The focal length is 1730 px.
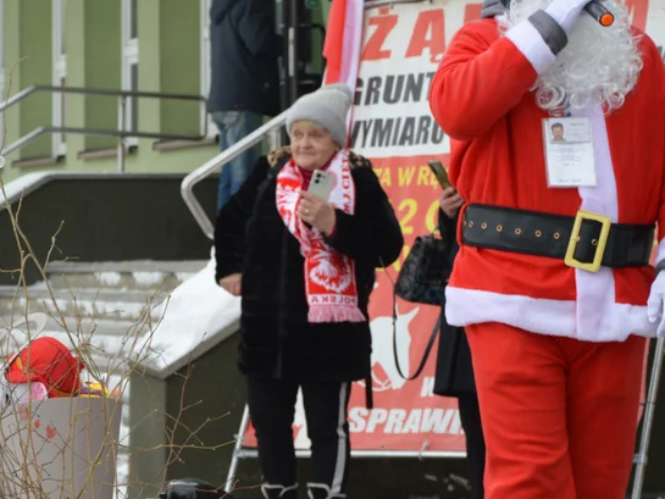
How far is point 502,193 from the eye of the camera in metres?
4.10

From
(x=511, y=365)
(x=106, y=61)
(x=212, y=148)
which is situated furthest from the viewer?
(x=106, y=61)

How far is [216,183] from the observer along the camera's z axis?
43.0 ft

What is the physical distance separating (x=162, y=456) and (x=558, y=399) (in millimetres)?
3578

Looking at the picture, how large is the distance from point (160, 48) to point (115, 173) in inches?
118

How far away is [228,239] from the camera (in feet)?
21.1

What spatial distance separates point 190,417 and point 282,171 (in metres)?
1.65

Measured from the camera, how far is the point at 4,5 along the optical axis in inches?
762

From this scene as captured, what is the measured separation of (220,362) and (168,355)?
234 mm

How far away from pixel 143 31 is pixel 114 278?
4.96 m

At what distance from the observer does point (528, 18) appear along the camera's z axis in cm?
405

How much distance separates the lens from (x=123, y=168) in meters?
15.3

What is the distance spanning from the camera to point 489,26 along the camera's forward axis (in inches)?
168

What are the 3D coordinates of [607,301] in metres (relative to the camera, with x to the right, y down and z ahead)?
(0.63, 0.12, 4.01)

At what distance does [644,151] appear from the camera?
4.14 metres

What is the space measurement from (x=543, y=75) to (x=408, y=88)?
12.5ft

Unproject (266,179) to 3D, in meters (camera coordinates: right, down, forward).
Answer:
(-0.24, -0.26, 6.35)

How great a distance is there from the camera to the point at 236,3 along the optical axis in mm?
11779

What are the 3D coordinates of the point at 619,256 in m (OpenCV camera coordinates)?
(0.66, 0.02, 4.06)

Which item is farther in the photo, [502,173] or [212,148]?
[212,148]

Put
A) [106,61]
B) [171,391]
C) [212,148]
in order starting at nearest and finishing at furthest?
[171,391], [212,148], [106,61]

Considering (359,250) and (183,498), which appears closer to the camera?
(183,498)

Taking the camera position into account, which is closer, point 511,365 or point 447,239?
point 511,365
